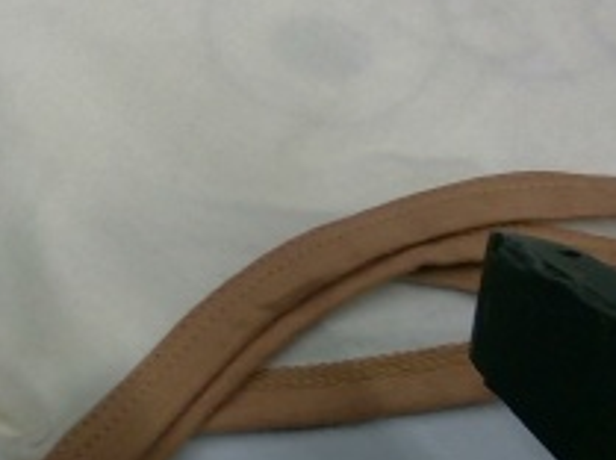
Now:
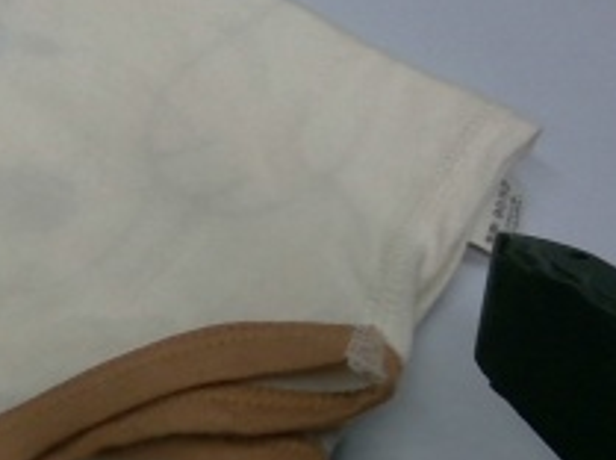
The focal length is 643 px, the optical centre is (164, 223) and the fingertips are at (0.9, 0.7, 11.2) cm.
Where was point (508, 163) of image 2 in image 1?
out of view
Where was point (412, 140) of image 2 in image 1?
out of view
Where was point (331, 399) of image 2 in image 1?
out of view
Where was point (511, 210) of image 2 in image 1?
out of view
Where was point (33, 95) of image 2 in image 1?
out of view
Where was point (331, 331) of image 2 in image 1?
out of view
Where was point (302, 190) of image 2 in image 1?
[600, 61]
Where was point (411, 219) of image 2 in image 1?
out of view
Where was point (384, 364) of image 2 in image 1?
out of view
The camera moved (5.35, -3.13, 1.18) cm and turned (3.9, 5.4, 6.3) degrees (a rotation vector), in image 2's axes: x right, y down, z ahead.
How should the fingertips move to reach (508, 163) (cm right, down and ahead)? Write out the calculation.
Match in image 1: out of view, so can't triangulate
Depth: about 15.5 cm
Right of the camera = (x - centre x) * depth / focal length = (508 - 164) * 15.5 / 643 = 8.3 cm
Down from the camera = (y - centre y) * depth / focal length = (163 - 223) * 15.5 / 643 = -1.4 cm
From the fingertips = (right, down, depth) - fingertips = (8.3, -1.4, 15.5) - (0.9, 0.7, 11.2) = (7.4, -2.1, 4.3) cm
Between the fingers? no
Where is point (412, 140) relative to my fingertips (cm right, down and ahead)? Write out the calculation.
Match in image 1: out of view, so can't triangulate
Depth: about 16.0 cm
Right of the camera = (x - centre x) * depth / focal length = (412 - 164) * 16.0 / 643 = 6.2 cm
Down from the camera = (y - centre y) * depth / focal length = (140 - 223) * 16.0 / 643 = -2.1 cm
From the fingertips = (right, down, depth) - fingertips = (6.2, -2.1, 16.0) - (0.9, 0.7, 11.2) = (5.3, -2.8, 4.8) cm
Between the fingers? no
